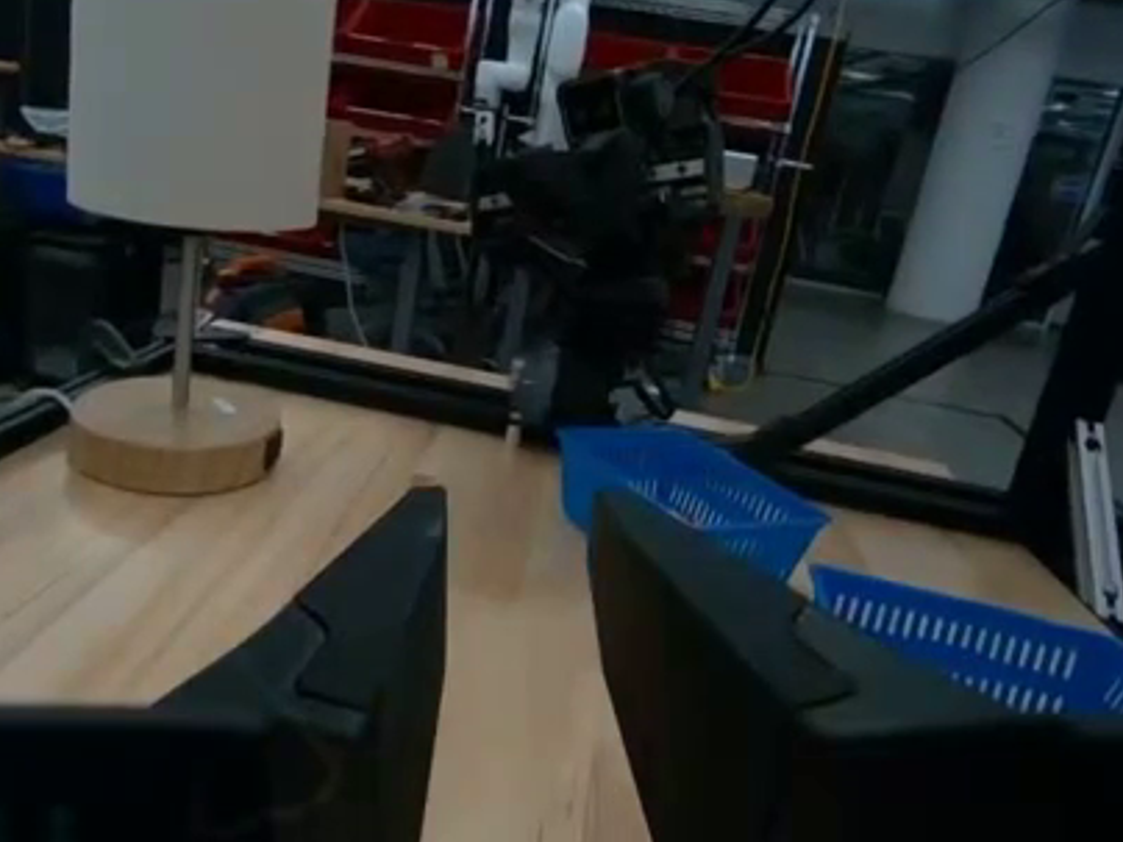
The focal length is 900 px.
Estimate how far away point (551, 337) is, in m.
0.733
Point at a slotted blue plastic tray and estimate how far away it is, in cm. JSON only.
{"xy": [654, 462], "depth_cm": 65.7}
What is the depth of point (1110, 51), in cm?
453.0
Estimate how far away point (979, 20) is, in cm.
457.1
